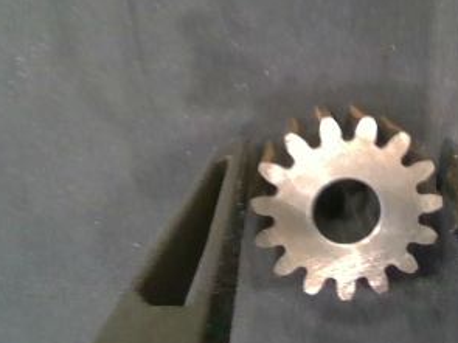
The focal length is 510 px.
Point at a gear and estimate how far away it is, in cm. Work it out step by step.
Pixel: (356, 165)
Edge pixels: (333, 279), (363, 115)
Apparent size = sqrt((363 - 333)^2 + (279 - 115)^2) = 167 px
Real size: about 3.8 cm
Depth = focal length * real size / apparent size = 510 * 3.8 / 167 = 11.6 cm
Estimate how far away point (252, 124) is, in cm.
13.2
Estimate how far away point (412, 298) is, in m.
0.15
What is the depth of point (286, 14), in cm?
12.5
